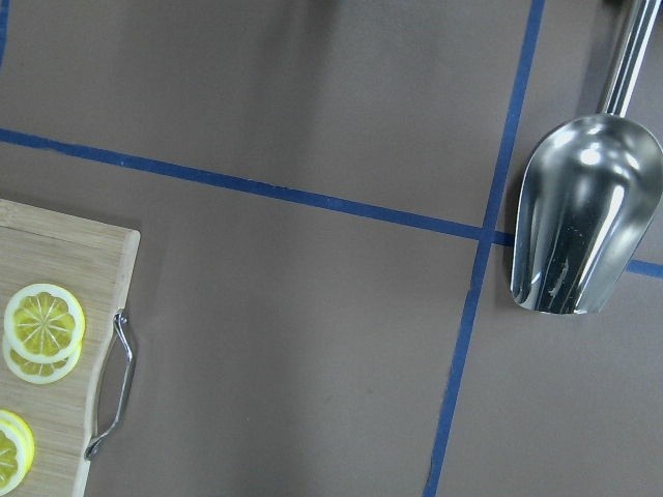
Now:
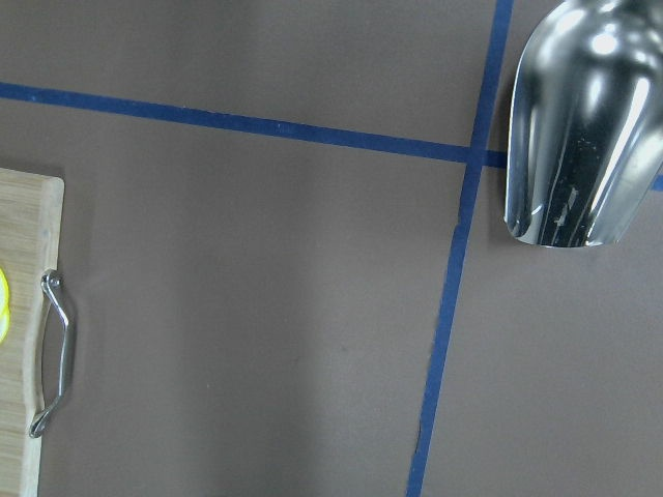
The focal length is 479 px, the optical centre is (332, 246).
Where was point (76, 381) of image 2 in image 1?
[129, 410]
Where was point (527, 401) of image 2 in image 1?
[523, 443]
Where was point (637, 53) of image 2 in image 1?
[615, 166]
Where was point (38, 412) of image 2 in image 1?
[93, 437]
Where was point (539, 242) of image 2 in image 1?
[536, 308]
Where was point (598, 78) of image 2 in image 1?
[584, 182]
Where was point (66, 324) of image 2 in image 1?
[130, 358]
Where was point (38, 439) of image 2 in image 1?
[89, 462]
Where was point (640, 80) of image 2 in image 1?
[617, 186]
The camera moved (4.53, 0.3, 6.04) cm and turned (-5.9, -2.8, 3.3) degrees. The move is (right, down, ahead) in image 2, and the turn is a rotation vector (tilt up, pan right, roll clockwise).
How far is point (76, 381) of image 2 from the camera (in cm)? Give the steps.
Same point in image 1: (129, 410)
Lens distortion: small
Without the rotation = (129, 410) rotated by (5.9, 2.8, -3.3) degrees = (169, 364)
Disparity in x = 169 - 76 = 93 px
Pixels from centre = 169 - 332 = -163 px
Depth = (focal length * move right - pixels from centre * move ahead) / disparity = (479 * 4.53 - (-163) * 6.04) / 93 = (2169.87 - (-984.52)) / 93 = 3154.39 / 93 = 33.9 cm
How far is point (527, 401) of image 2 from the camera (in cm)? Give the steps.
Same point in image 1: (523, 443)
Lens distortion: small
Without the rotation = (523, 443) rotated by (5.9, 2.8, -3.3) degrees = (553, 379)
Disparity in x = 553 - 527 = 26 px
Pixels from centre = 553 - 332 = 221 px
Depth = (focal length * move right - pixels from centre * move ahead) / disparity = (479 * 4.53 - 221 * 6.04) / 26 = (2169.87 - 1334.84) / 26 = 835.03 / 26 = 32.1 cm
